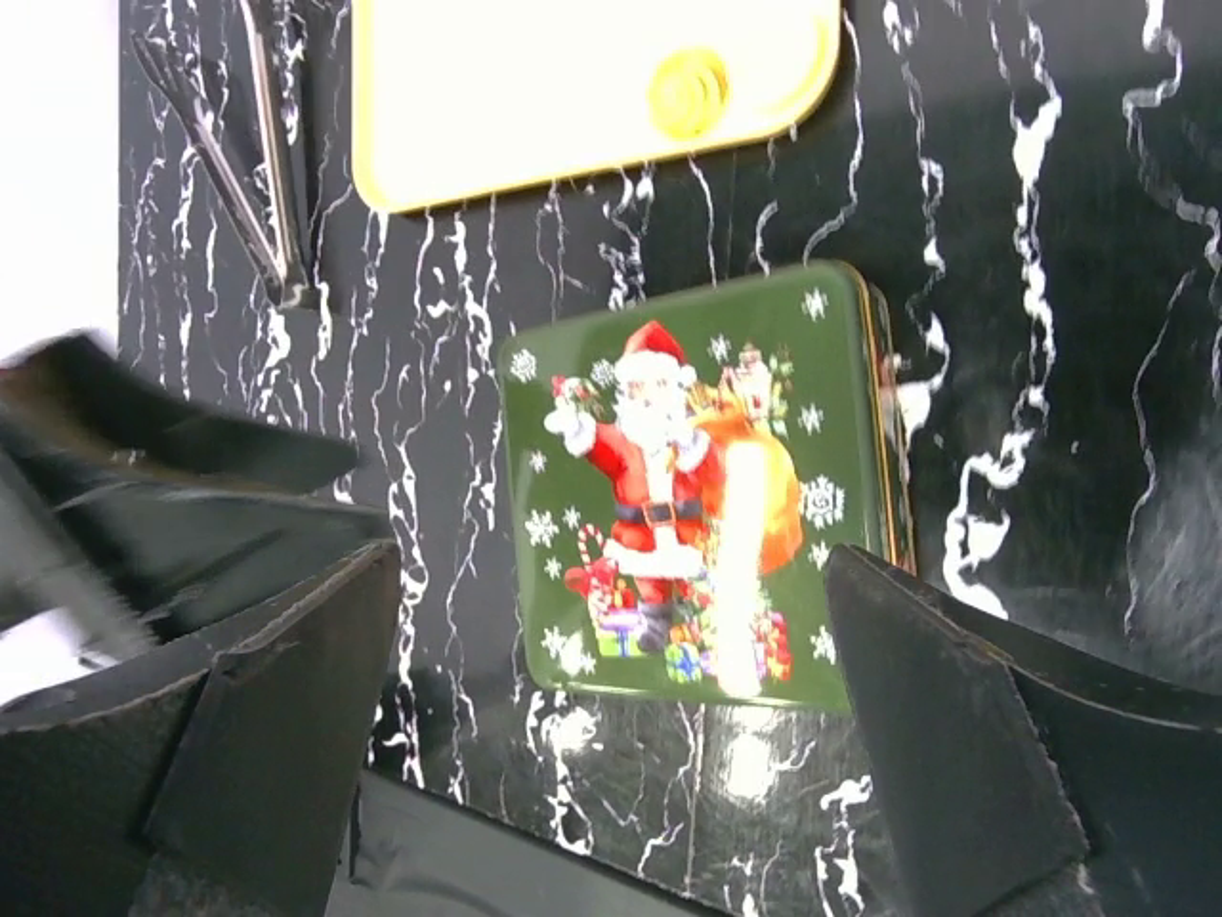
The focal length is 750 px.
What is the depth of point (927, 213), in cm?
31.1
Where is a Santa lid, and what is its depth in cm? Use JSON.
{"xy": [652, 352], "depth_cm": 30.9}
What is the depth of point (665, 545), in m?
0.31
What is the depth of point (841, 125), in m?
0.33
